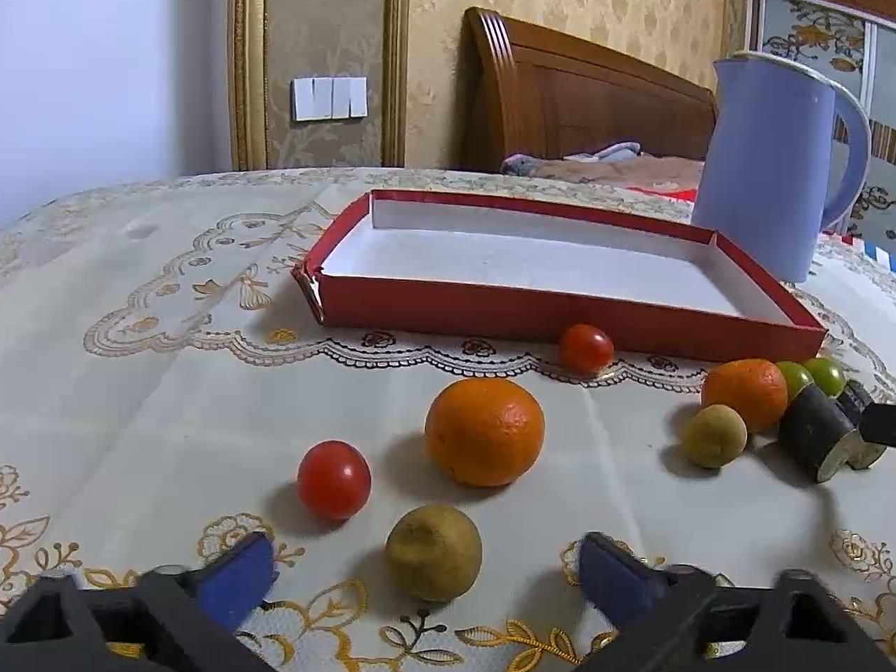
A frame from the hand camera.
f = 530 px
**Would the yellow-green fruit at pixel (433, 551) need a longer hook than the small red tomato at pixel (585, 347) to pull it in to the camera?**
No.

**To widen the gap between the small red tomato at pixel (585, 347) and the yellow-green fruit at pixel (433, 551) by moving only the small red tomato at pixel (585, 347), should it be shoved right or left in the image?**
Right.

